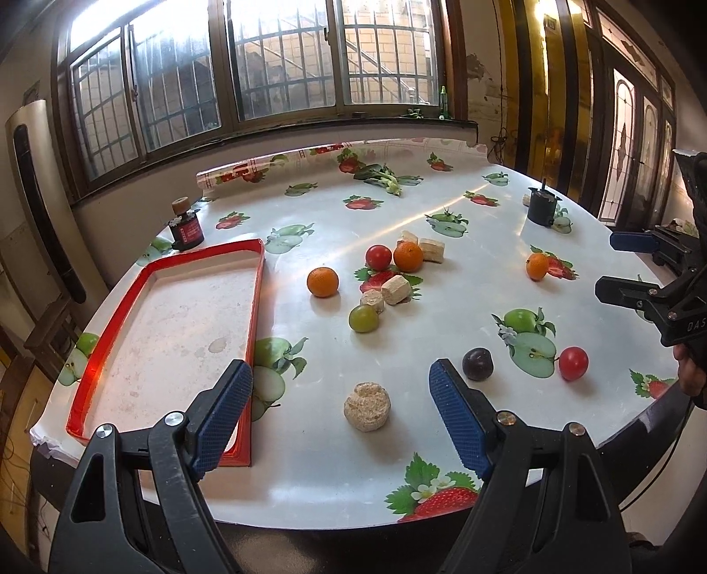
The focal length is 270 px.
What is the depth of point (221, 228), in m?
0.503
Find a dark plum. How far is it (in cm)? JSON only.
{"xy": [477, 363], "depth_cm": 19.4}
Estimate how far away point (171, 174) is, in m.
1.298
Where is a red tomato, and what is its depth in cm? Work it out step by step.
Position in the image: (379, 258)
Edge pixels: (372, 270), (383, 245)
Span in the image = sqrt((383 - 372)^2 + (270 - 245)^2) = 27 px
True span: about 3.3 cm
Depth = focal length * true span / span in the image = 270 * 3.3 / 27 = 33.0 cm
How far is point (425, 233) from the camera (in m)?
0.406
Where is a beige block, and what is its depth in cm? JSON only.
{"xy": [367, 406], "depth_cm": 17.3}
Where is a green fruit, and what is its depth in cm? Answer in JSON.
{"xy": [363, 318], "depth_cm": 25.0}
